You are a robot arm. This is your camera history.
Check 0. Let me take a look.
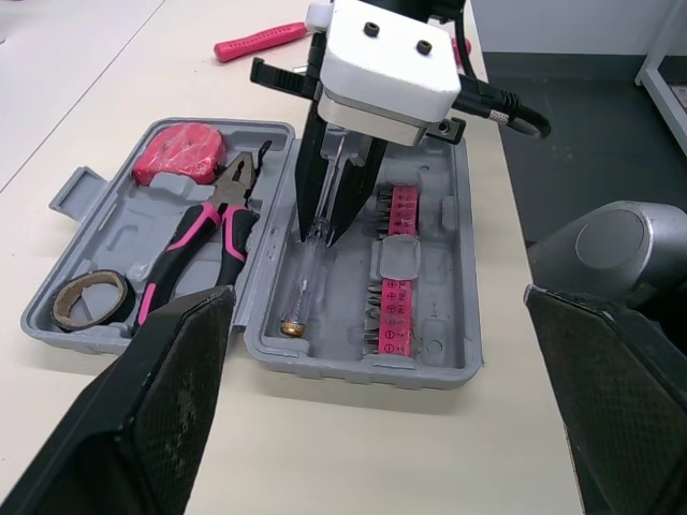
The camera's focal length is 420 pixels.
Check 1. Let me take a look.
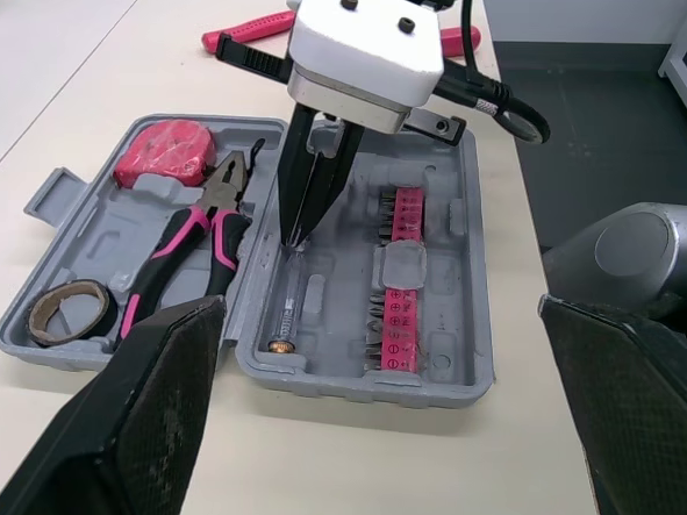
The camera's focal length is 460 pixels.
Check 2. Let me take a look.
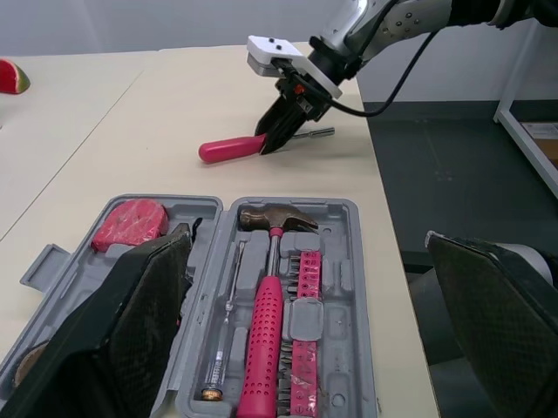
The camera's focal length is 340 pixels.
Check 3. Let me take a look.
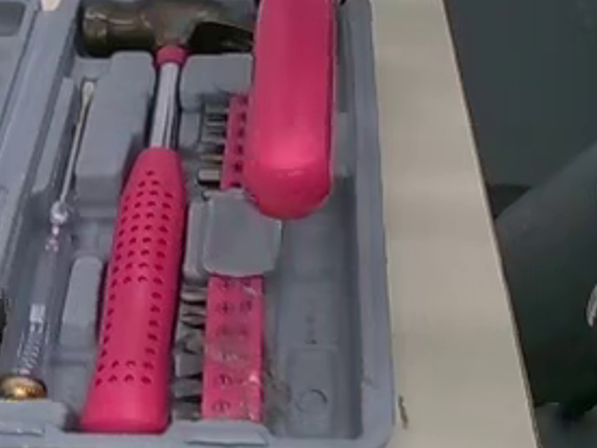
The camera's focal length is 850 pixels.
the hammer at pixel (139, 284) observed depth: 24.8 cm
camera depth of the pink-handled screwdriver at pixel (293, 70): 17.4 cm
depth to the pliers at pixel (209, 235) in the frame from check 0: 27.9 cm
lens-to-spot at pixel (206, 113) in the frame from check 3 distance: 30.0 cm
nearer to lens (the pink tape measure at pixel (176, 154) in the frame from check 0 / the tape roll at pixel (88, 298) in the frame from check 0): The tape roll
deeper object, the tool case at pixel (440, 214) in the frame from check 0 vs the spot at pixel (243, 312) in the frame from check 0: The tool case at pixel (440, 214) in the frame from check 0
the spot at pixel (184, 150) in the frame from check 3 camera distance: 29.4 cm
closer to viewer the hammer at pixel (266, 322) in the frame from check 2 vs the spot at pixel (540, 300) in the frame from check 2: The spot at pixel (540, 300) in the frame from check 2
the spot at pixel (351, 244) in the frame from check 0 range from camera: 26.9 cm
